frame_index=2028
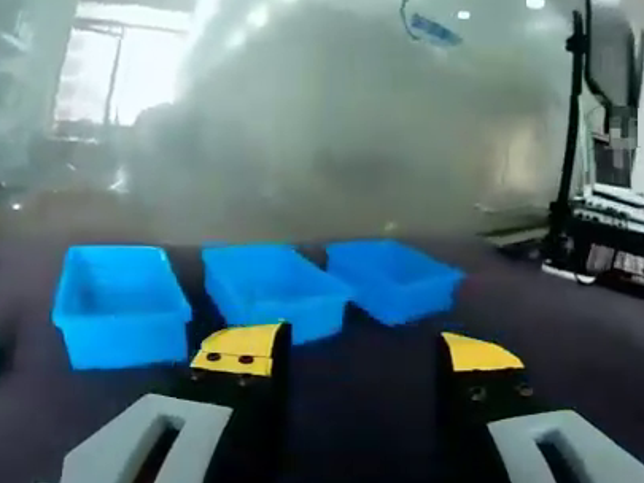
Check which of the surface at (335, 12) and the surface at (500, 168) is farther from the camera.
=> the surface at (500, 168)
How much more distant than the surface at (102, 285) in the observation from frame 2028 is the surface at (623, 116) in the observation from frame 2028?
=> 13.3 in
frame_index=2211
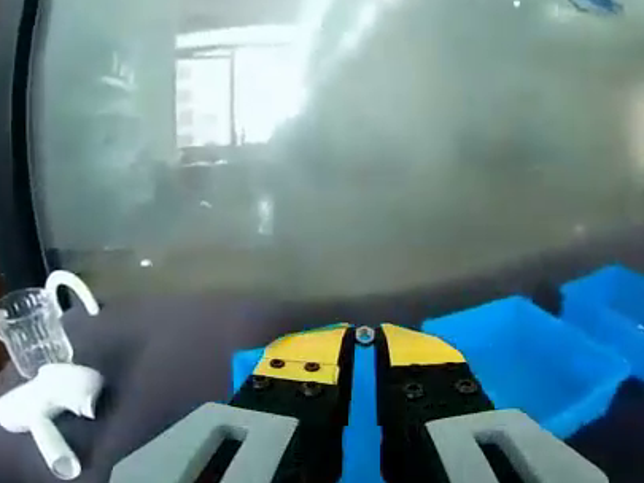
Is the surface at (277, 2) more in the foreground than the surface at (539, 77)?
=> yes
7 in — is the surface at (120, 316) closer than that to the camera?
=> no
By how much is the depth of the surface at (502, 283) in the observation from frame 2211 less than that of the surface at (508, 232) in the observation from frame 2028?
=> 25.8 in
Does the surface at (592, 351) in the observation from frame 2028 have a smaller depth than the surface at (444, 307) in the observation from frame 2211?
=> yes
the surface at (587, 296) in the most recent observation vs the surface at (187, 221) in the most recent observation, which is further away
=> the surface at (187, 221) in the most recent observation
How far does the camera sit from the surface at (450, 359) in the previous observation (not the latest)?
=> 3.6 in
